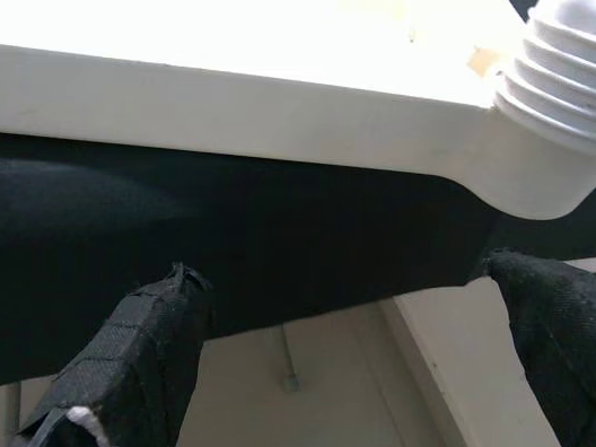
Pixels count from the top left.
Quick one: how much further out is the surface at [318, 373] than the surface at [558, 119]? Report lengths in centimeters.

By about 72.0 cm.

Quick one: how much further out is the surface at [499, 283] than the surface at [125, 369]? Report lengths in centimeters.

By about 3.3 cm.

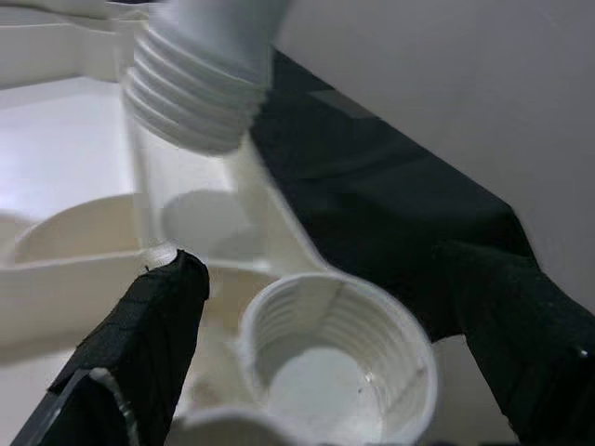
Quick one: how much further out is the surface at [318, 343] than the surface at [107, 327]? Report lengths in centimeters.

By about 7.6 cm.

